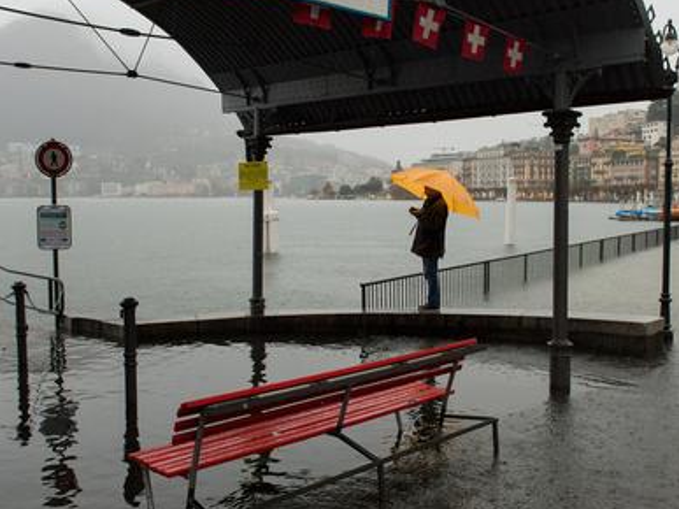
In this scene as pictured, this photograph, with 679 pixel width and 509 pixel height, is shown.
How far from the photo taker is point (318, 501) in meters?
5.66

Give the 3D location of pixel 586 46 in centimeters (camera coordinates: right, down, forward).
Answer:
(262, -220, 831)

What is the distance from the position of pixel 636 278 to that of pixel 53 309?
18.4 m

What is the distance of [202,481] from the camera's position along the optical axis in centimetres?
609

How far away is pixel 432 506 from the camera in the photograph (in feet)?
17.9

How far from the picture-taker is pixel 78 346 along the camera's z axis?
11685mm

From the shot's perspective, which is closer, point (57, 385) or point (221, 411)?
point (221, 411)

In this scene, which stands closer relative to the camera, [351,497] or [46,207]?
[351,497]

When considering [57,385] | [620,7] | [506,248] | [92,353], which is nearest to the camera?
[620,7]

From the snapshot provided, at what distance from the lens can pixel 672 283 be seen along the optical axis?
22.5m

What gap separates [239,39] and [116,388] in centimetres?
501

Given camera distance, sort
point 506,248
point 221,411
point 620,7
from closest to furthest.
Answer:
point 221,411 → point 620,7 → point 506,248

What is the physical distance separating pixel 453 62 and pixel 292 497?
19.5 ft

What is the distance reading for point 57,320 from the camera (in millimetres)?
13134

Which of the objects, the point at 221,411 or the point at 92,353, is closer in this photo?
the point at 221,411

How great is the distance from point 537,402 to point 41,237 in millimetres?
8010

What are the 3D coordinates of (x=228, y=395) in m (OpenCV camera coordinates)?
(-0.67, 0.86, 4.97)

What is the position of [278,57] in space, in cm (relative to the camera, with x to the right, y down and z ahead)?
(-87, -281, 1147)

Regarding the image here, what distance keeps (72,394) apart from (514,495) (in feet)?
17.2

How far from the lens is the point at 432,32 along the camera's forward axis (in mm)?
7149

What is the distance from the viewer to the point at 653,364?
395 inches

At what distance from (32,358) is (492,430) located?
21.9 ft

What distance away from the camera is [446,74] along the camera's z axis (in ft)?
31.3
